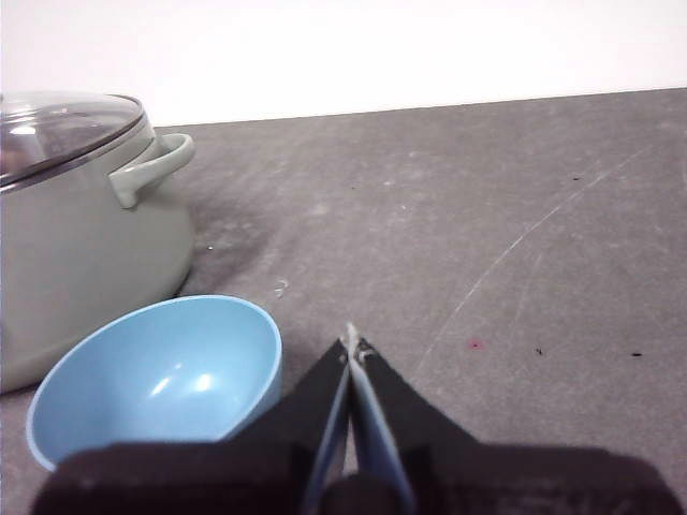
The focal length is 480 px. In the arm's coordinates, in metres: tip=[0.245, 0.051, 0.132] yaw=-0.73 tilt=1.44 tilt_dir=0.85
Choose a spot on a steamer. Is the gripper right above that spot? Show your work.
Steamer: pixel (87, 237)
Going straight down, the gripper lands: below the picture
Offset right in the picture: about -0.161 m
Offset up in the picture: about 0.156 m
Picture right, in the arm's axes = (cos(yaw), sin(yaw)) = (cos(-0.73), sin(-0.73)) = (0.745, -0.667)
Picture up, in the arm's axes = (-sin(yaw), cos(yaw)) = (0.667, 0.745)
Move = offset right * picture right + offset up * picture up = -0.161 * (0.745, -0.667) + 0.156 * (0.667, 0.745) = (-0.016, 0.224) m
New position = tip + move = (0.245, 0.051) + (-0.016, 0.224) = (0.229, 0.275) m
Length of the move = sqrt((-0.016)^2 + 0.224^2) = 0.225 m
Lined up (within 0.02 m)? 0.225 >= 0.02, so no
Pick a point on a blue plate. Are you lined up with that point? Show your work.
Blue plate: pixel (162, 370)
Going straight down, the gripper lands: below the picture
Offset right in the picture: about -0.120 m
Offset up in the picture: about 0.113 m
Picture right, in the arm's axes = (cos(yaw), sin(yaw)) = (cos(-0.73), sin(-0.73)) = (0.745, -0.667)
Picture up, in the arm's axes = (-sin(yaw), cos(yaw)) = (0.667, 0.745)
Move = offset right * picture right + offset up * picture up = -0.120 * (0.745, -0.667) + 0.113 * (0.667, 0.745) = (-0.014, 0.164) m
New position = tip + move = (0.245, 0.051) + (-0.014, 0.164) = (0.231, 0.215) m
Length of the move = sqrt((-0.014)^2 + 0.164^2) = 0.165 m
Lined up (within 0.02 m)? 0.165 >= 0.02, so no
